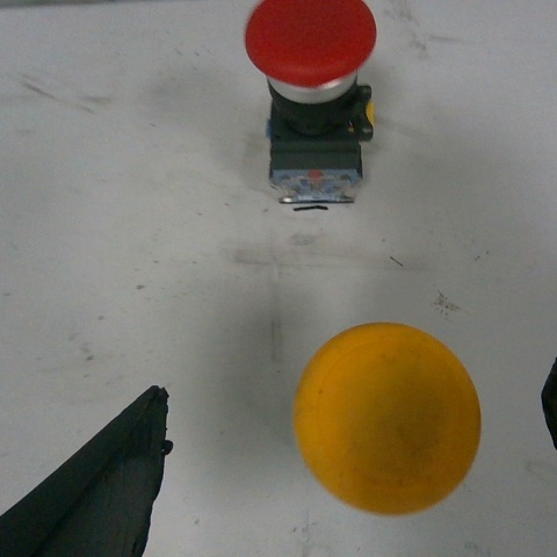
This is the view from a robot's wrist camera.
If y increases upward from the bottom of the image, is the y of the red-capped switch at pixel [311, 40] minus the y of the yellow button at pixel [386, 419] positive or negative? Return JSON.
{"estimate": "positive"}

Suppose the image is a map with north at the bottom. Is the red-capped switch at pixel [311, 40] north of the yellow button at pixel [386, 419]? Return JSON.
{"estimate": "no"}

